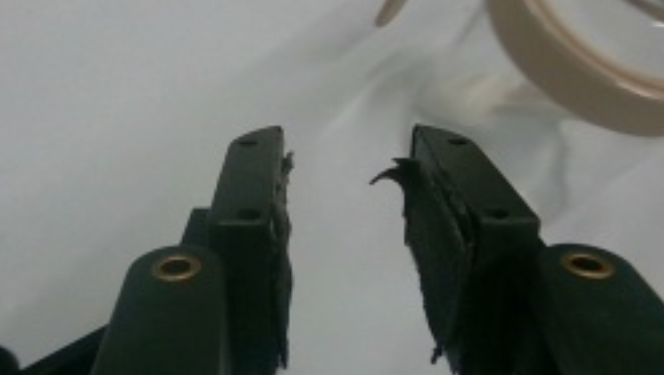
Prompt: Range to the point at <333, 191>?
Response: 23.3 cm.

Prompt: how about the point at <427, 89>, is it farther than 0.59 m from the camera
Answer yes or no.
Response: No.

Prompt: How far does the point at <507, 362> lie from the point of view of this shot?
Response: 8.2 cm.

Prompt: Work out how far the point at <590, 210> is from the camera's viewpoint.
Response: 26.4 cm.

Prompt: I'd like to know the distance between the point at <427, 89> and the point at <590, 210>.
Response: 9.1 cm.

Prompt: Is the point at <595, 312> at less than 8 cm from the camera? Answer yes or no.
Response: Yes.

